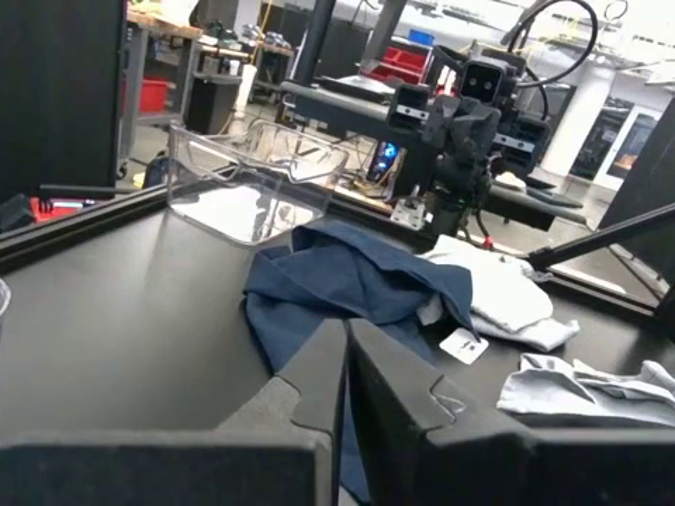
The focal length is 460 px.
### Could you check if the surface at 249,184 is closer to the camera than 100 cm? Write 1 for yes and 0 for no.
1

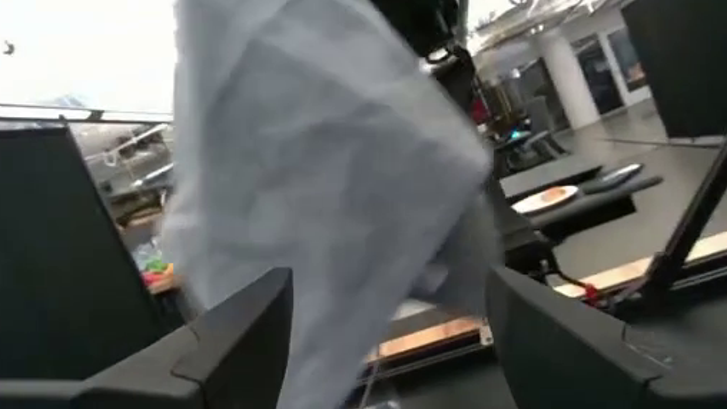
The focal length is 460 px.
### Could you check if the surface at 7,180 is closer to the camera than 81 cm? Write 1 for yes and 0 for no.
0

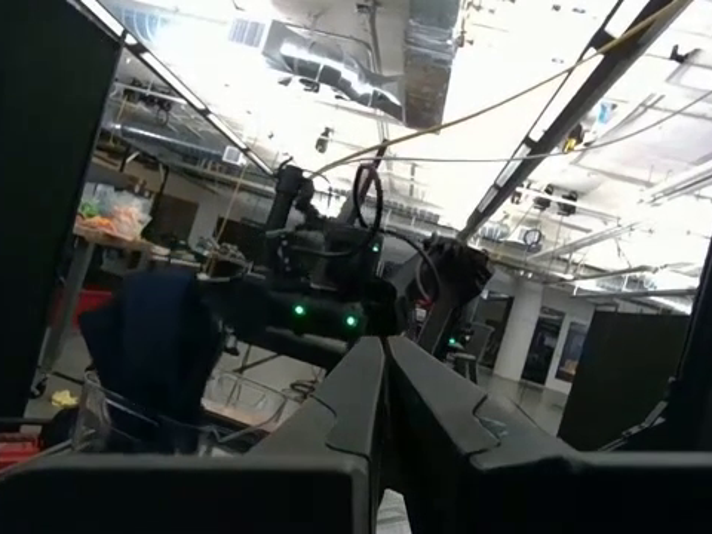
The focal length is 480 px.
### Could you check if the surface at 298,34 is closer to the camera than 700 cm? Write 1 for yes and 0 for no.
1

